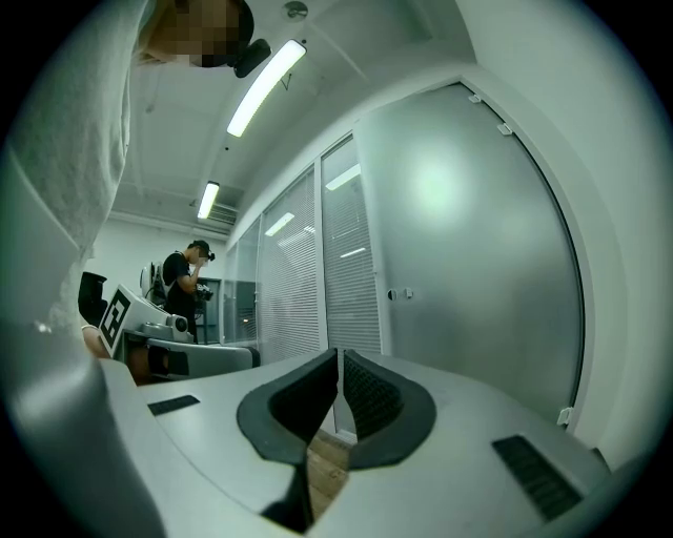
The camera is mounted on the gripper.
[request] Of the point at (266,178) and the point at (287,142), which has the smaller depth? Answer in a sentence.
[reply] It's the point at (287,142).
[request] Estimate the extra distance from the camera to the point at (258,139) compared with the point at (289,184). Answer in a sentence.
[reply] My estimate is 0.46 m.
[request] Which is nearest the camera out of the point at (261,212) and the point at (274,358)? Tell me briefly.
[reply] Closer: the point at (274,358)
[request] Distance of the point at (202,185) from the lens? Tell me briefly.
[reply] Somewhere near 2.52 m.
